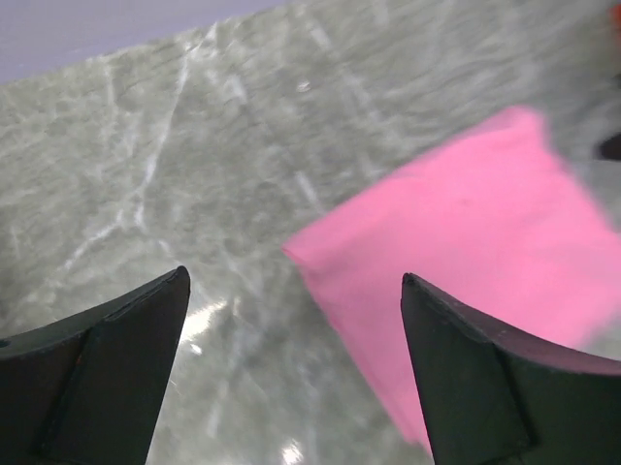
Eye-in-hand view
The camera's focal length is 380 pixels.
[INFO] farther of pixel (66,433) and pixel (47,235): Pixel (47,235)
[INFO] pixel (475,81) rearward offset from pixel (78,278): 0.088 m
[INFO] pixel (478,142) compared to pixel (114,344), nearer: Pixel (114,344)
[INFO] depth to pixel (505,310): 0.340 m
